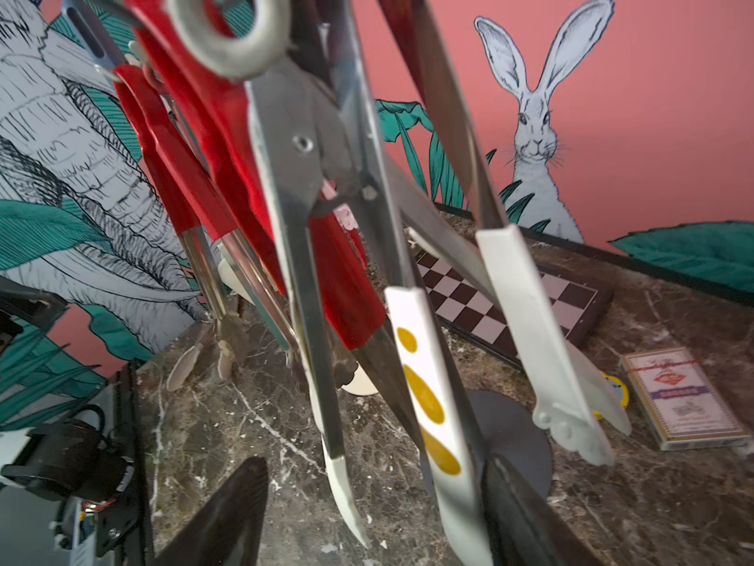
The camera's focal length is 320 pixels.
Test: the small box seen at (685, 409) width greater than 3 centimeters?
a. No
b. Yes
b. Yes
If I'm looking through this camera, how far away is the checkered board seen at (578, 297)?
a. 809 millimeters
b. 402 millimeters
b. 402 millimeters
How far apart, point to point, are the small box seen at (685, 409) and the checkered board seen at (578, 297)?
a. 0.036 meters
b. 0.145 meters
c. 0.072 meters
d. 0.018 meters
b. 0.145 meters
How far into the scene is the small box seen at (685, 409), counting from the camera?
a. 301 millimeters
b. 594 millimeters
a. 301 millimeters
